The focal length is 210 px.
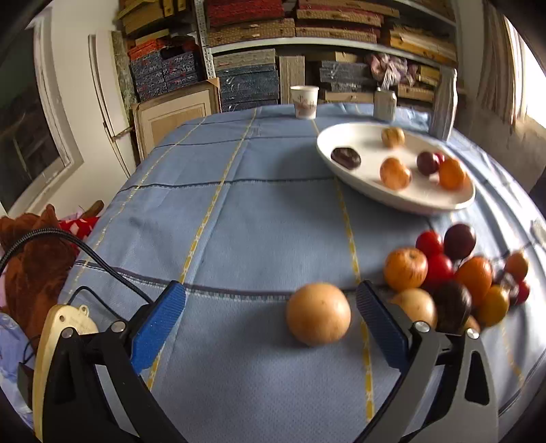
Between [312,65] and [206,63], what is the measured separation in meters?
0.691

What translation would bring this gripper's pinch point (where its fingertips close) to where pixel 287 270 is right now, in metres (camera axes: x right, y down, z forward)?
(0.015, 0.005, 0.048)

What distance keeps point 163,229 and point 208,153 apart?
7.87 inches

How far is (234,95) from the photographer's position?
116.9 cm

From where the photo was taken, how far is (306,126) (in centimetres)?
43.3

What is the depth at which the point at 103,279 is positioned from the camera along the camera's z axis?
17.6cm

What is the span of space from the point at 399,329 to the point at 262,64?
56.31 inches

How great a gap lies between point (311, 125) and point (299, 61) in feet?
3.273

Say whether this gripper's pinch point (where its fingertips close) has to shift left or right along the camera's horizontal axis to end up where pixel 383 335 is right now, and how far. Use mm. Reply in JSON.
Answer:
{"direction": "right", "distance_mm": 50}

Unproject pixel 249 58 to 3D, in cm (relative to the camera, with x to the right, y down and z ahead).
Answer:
(-12.8, -103.8, 100.5)

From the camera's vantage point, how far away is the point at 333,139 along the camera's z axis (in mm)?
309

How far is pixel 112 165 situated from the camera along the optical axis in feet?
3.415

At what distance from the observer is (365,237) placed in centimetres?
19.5

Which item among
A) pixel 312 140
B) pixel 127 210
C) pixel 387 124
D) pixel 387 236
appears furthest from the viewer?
pixel 387 124

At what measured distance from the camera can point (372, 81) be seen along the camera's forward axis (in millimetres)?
1037

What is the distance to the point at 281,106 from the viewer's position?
0.551 meters

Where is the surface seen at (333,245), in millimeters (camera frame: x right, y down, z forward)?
(60, 20, 192)

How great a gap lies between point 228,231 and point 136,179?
0.247m

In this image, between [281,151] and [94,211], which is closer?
[281,151]

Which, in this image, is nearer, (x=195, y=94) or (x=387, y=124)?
(x=387, y=124)

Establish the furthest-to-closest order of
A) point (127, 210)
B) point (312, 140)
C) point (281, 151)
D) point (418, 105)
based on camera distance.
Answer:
point (418, 105) > point (312, 140) > point (281, 151) > point (127, 210)

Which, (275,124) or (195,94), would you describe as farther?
(195,94)

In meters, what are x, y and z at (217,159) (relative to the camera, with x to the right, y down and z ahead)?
(-0.092, -0.114, 0.346)

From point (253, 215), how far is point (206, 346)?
0.478 feet

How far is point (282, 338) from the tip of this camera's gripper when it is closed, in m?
0.048

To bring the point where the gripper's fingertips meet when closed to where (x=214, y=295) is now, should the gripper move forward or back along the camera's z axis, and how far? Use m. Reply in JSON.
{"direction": "forward", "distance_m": 0.036}

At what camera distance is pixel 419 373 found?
3.9cm
